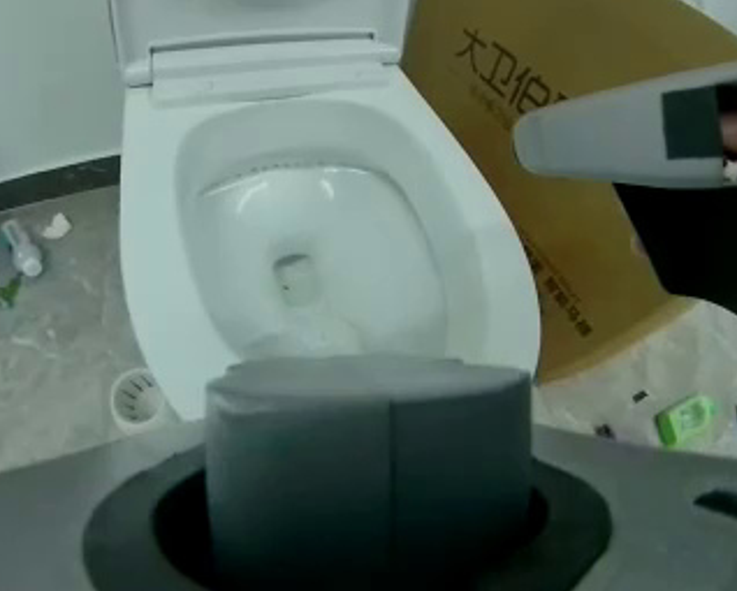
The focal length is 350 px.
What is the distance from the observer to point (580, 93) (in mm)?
419

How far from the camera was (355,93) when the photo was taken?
40.1 centimetres

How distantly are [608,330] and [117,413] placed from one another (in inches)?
31.50

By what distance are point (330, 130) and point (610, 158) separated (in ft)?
1.309

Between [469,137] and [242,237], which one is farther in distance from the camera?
[469,137]

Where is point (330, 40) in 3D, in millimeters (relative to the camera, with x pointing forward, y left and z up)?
(393, 47, 343)

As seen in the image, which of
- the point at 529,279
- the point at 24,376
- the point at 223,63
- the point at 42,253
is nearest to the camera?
the point at 529,279

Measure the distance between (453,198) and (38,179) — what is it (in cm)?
99.8

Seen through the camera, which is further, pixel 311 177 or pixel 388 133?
pixel 311 177

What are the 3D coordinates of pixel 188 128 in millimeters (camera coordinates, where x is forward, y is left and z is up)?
(319, 194, 177)

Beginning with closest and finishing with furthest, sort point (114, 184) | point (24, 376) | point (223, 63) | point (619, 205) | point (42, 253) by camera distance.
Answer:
point (223, 63) < point (619, 205) < point (24, 376) < point (42, 253) < point (114, 184)

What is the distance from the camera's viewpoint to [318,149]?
0.458m

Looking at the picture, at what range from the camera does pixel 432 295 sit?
0.403 m

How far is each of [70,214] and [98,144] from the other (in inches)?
7.95

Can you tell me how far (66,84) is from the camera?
1.644 ft

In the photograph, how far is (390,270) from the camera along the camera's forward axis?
471 millimetres

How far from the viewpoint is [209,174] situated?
39.2 cm

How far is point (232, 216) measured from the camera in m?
0.452

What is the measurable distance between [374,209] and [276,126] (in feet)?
0.587

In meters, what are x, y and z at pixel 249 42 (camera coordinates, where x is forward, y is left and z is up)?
(0.355, 0.149, 0.317)

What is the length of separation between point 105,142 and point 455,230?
33.54 inches

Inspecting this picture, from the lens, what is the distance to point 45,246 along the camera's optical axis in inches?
25.49
